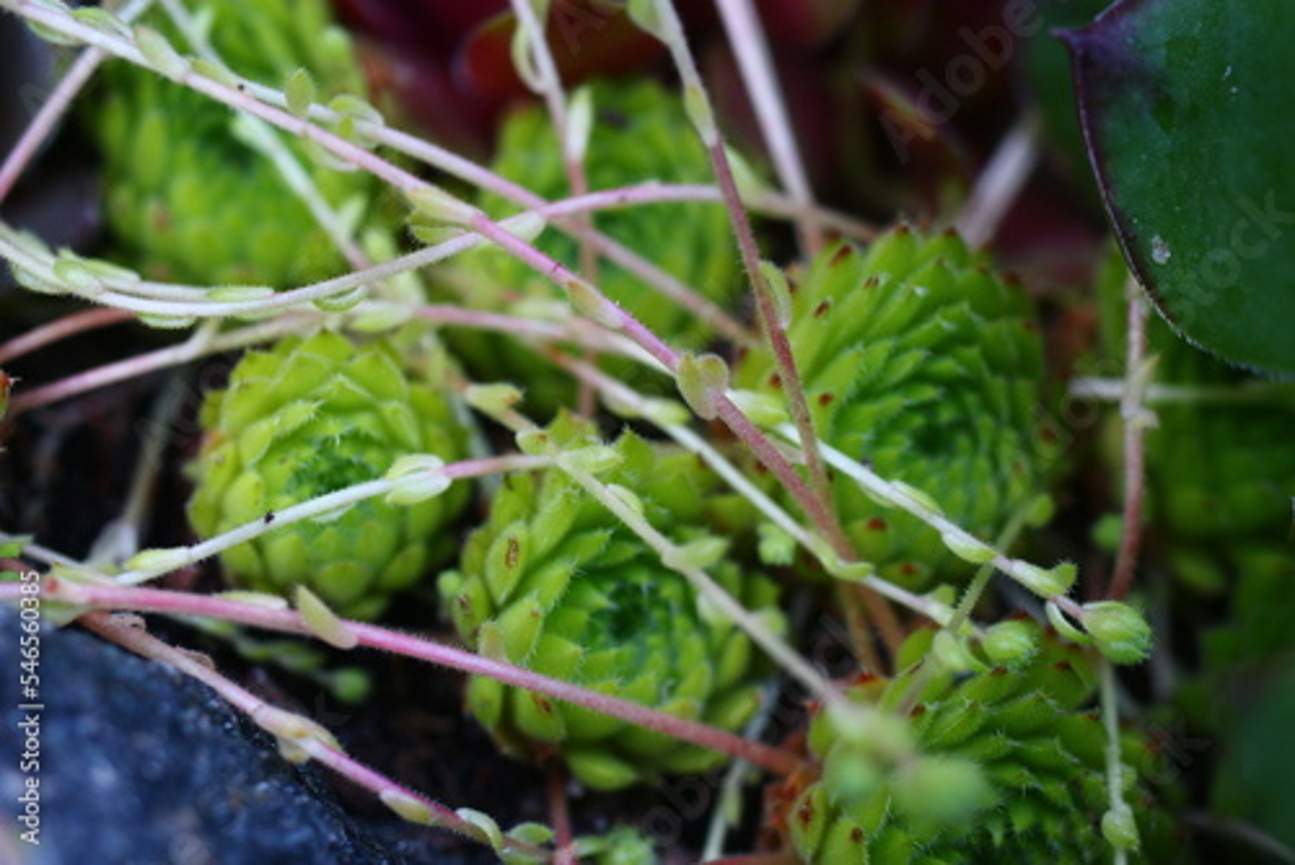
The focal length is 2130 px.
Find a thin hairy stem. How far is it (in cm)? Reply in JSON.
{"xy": [281, 723], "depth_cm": 12.8}
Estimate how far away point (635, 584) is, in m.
0.140
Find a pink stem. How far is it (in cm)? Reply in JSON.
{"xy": [413, 648], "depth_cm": 13.0}
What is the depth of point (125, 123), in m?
0.158
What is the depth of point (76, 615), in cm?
12.5
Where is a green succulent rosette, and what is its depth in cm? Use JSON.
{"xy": [604, 615], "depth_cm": 13.8}
